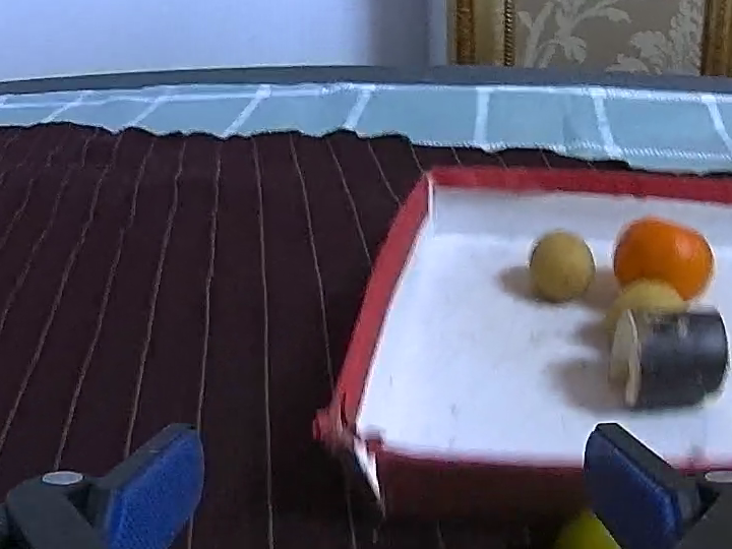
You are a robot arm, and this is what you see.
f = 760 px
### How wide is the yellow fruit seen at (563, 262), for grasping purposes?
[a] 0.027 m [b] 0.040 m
a

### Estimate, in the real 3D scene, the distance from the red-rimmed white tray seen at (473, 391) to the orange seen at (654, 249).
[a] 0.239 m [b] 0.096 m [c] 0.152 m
b

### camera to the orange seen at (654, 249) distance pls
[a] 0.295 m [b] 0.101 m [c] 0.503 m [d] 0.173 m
a

